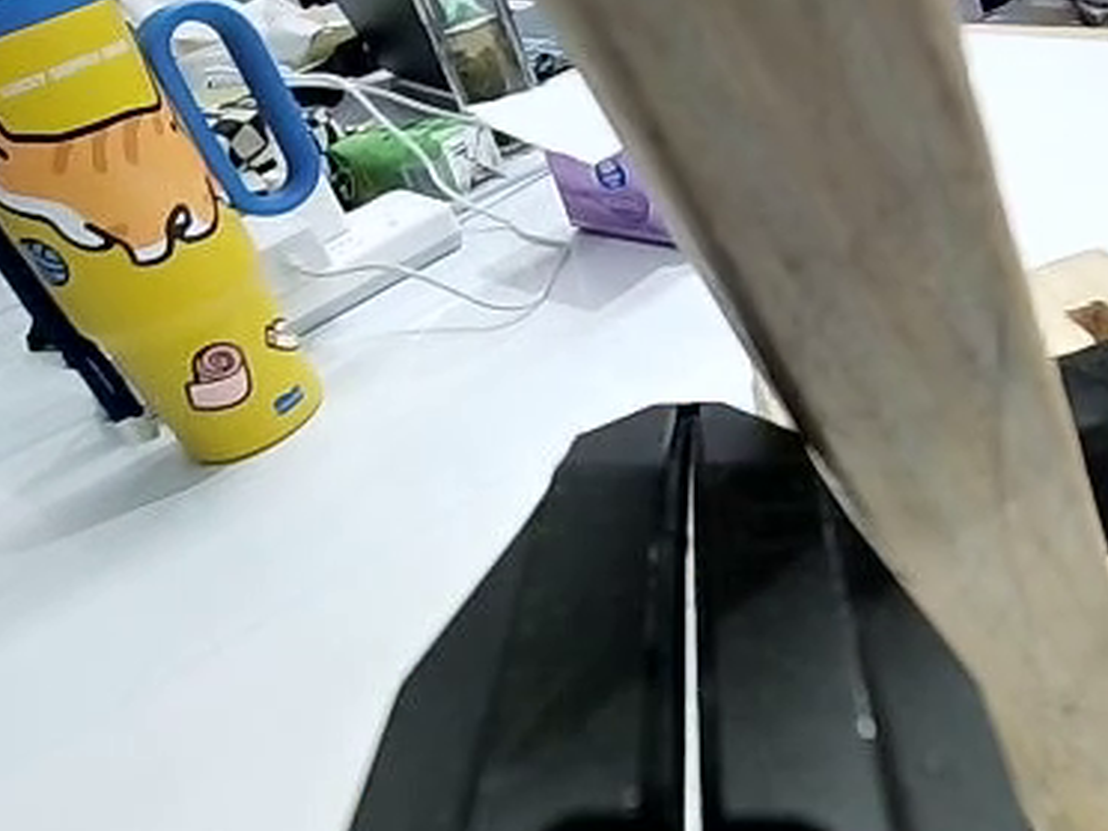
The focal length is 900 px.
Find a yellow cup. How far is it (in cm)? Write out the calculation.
Pixel: (99, 168)
Endpoints: (37, 271), (284, 83)
Apparent size = sqrt((284 - 37)^2 + (271 - 83)^2) = 310 px
Physical size: about 13.4 cm
Distance from the camera = focal length * physical size / apparent size = 900 * 13.4 / 310 = 38.9 cm
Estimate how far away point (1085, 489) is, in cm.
8.9
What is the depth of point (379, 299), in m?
0.552
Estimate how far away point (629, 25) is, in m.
0.064
